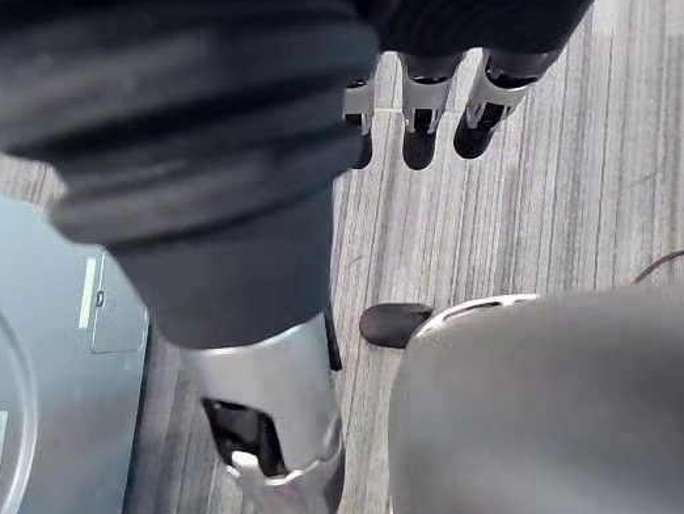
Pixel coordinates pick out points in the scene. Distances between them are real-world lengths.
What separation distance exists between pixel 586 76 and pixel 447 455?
0.744 metres

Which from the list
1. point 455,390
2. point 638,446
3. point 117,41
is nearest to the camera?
point 117,41

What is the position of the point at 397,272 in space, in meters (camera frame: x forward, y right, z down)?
(0.648, 0.091, 0.024)

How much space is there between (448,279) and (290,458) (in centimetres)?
58.9

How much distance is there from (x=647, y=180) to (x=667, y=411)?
0.686 m

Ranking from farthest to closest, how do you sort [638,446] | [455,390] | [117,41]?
1. [455,390]
2. [638,446]
3. [117,41]

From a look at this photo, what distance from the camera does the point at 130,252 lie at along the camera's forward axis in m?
0.053

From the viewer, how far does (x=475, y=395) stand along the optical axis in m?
0.103

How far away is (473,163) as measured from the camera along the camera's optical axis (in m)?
0.655

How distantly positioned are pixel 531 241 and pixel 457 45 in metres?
0.600

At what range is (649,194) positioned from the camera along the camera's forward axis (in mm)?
596

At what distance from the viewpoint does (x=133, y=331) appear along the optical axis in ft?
2.086

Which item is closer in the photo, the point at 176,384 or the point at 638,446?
the point at 638,446

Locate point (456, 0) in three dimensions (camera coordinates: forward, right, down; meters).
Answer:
(0.066, 0.019, -0.043)

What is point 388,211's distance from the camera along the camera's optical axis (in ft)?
2.191

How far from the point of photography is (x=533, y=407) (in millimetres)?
89

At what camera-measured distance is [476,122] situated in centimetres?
16.7

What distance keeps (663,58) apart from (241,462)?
85.1cm

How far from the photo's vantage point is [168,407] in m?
0.669

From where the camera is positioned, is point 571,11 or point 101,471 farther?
point 101,471

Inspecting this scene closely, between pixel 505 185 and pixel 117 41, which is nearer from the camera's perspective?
pixel 117 41

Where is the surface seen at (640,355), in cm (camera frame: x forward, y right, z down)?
(8.1, 6.2, 2.1)

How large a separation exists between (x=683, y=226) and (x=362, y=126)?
0.662 metres
